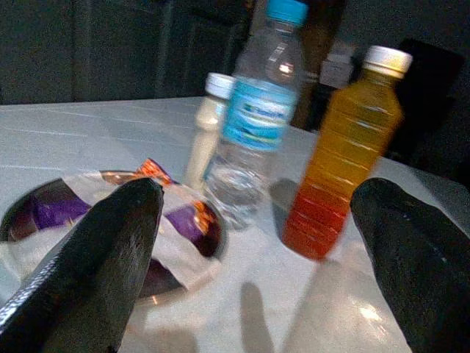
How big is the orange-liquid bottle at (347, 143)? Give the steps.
Actual size ≈ 18.4 cm
Opposite edges: (291, 248), (397, 51)
Size in the image = √((397 − 291)² + (248 − 51)²) = 224 px
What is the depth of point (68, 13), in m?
0.511
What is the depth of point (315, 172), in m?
0.255
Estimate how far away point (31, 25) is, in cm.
47.3
